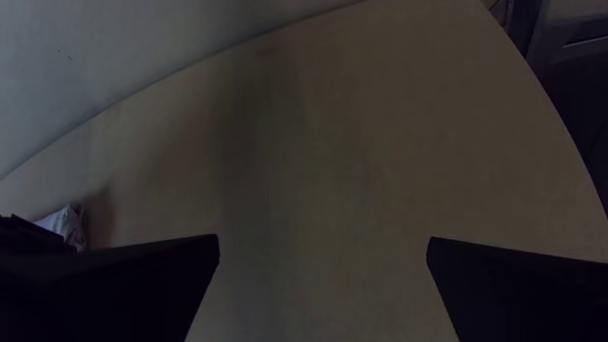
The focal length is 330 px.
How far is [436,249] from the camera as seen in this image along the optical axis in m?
0.10

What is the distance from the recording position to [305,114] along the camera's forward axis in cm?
38.1

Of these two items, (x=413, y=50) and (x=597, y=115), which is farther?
(x=597, y=115)

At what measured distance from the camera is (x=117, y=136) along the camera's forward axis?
0.48 metres

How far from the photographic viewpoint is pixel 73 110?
1.752 ft

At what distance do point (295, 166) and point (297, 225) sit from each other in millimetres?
66

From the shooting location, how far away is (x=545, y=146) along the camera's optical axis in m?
0.28

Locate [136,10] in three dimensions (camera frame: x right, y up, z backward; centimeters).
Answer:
(-24.6, 22.9, -39.4)

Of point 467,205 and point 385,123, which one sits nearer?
point 467,205

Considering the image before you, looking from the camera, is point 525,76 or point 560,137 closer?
point 560,137

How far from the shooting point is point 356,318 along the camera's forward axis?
278 mm

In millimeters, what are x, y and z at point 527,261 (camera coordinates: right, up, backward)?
(50, -21, -60)

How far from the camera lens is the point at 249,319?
30.5cm

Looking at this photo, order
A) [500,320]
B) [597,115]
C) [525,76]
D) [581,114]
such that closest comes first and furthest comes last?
[500,320] < [525,76] < [597,115] < [581,114]

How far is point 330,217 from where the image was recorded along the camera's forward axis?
0.32 m

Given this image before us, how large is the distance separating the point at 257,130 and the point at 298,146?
59mm

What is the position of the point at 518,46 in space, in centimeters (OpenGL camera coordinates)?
(44.3, 25.7, -54.7)

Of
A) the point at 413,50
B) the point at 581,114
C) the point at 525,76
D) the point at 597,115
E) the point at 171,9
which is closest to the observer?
the point at 525,76

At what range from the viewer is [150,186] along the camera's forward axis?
1.352 ft

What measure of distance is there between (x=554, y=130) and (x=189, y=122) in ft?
1.49

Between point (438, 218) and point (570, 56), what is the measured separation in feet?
2.17

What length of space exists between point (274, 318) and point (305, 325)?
0.03 metres

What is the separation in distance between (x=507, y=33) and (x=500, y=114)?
0.34 meters
